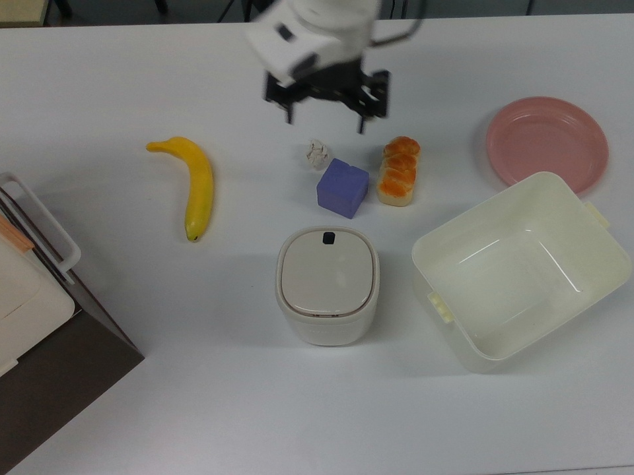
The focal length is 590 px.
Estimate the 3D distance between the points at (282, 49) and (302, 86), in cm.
12.9
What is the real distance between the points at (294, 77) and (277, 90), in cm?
4.9
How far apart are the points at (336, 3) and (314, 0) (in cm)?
2.0
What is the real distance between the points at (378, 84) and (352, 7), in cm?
14.0
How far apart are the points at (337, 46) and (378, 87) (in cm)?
10.8
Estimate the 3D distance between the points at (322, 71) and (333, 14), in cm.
8.7
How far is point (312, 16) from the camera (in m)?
0.543
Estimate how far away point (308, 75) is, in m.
0.631
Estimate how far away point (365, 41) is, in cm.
59.3
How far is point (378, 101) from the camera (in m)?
0.695
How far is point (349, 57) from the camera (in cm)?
61.0
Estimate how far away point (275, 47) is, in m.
0.556
